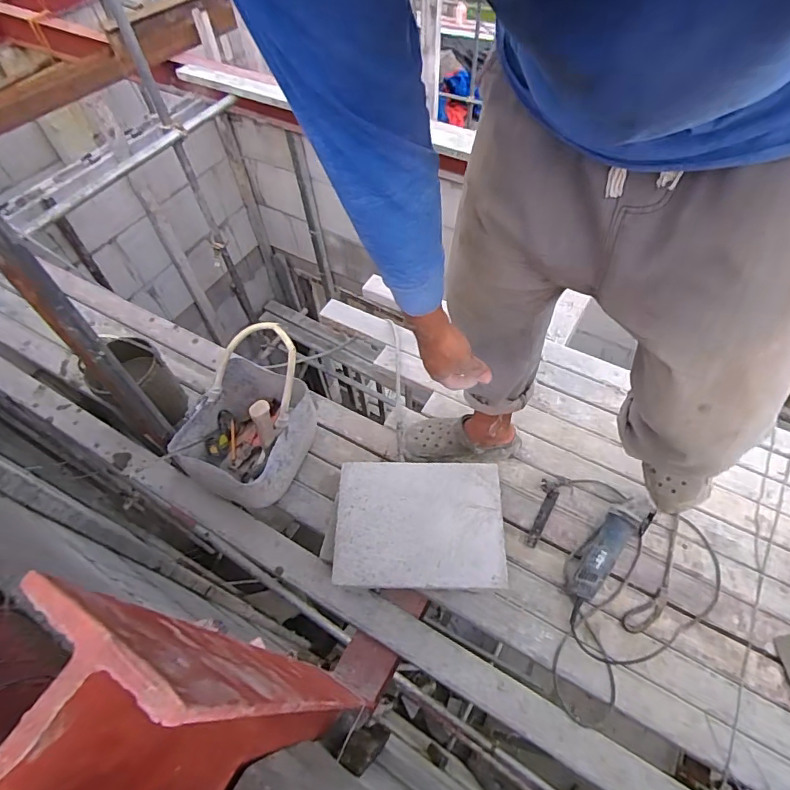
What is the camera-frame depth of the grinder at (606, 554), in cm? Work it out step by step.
Opposite edges: (645, 496), (569, 595)
Actual size across the view ≈ 27.3 cm
Apparent size = √((645 - 569)² + (595 - 496)²) = 125 px
Focal length ≈ 470 px
Depth = focal length × actual size / apparent size = 470 × 27.3 / 125 = 102.6 cm
